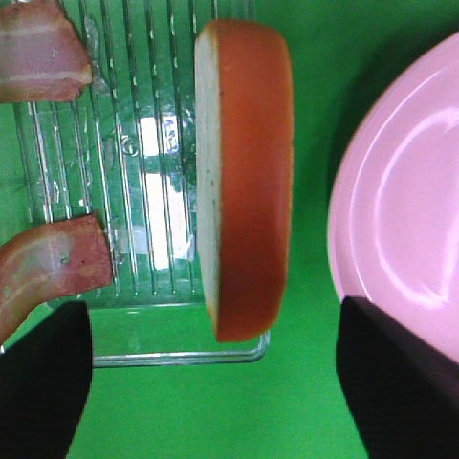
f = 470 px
Query: How should the jaws travel relative to themselves to get to the white bread slice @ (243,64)?
Result: right by 0.8 cm, up by 6.4 cm and forward by 2.1 cm
Query: By how much, and which way, is the plate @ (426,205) off to the side of the gripper?
Result: right by 11.3 cm
Query: tcp to the plate along the approach axis, how far
Result: 12.8 cm
